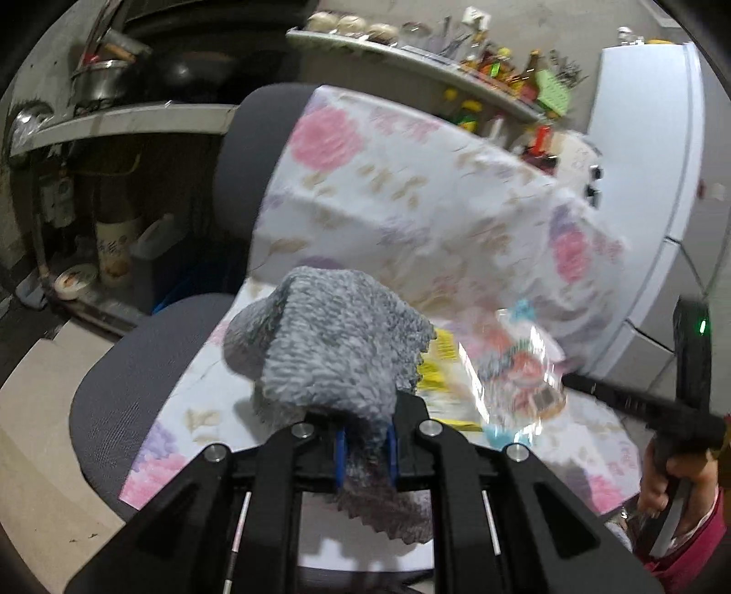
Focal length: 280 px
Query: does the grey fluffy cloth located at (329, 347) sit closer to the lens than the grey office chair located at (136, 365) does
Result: Yes.
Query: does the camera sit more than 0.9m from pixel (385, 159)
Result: No.
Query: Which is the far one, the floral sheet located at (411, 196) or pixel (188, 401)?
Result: floral sheet located at (411, 196)
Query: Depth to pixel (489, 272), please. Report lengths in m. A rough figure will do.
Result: 0.43
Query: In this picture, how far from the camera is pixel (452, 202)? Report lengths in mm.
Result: 377
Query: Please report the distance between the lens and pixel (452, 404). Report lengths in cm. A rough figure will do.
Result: 32
